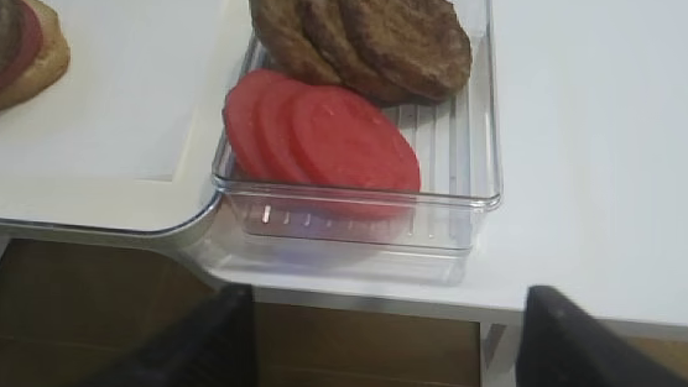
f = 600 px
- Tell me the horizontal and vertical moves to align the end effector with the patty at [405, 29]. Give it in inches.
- right by 0.4 in, up by 1.3 in
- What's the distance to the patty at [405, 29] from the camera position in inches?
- 13.9 in
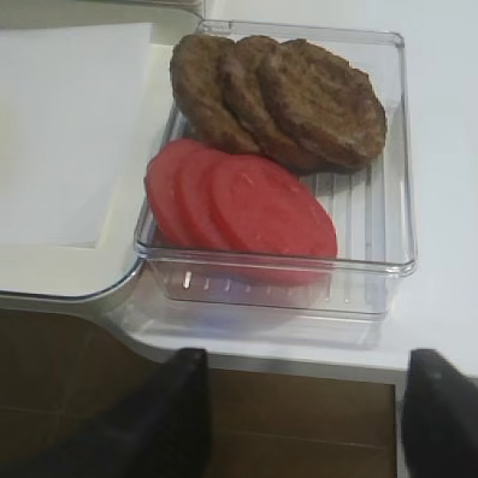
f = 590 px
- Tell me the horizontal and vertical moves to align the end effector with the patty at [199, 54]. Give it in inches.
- left by 2.4 in, up by 2.3 in
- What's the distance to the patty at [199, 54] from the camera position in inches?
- 13.1 in
